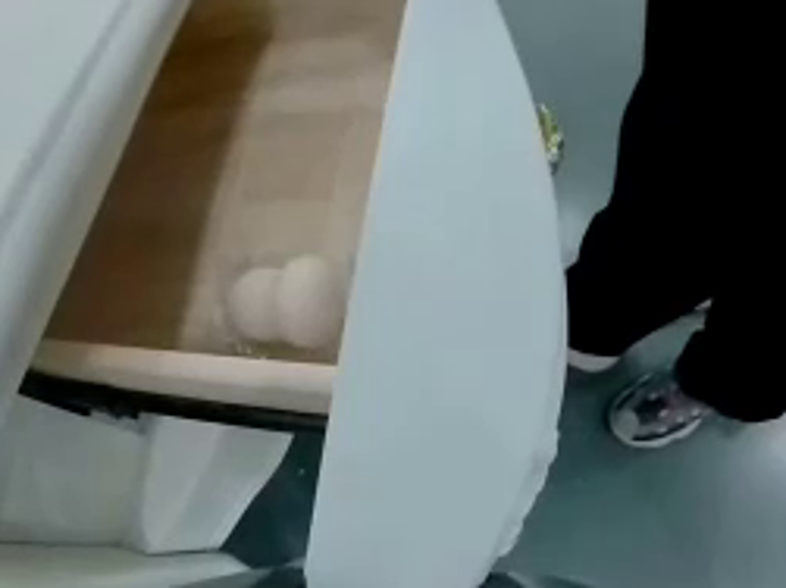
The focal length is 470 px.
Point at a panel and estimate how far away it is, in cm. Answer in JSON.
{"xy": [430, 333], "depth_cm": 9.9}
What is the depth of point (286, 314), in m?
0.210
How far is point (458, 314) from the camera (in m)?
0.099
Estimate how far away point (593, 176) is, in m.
1.005
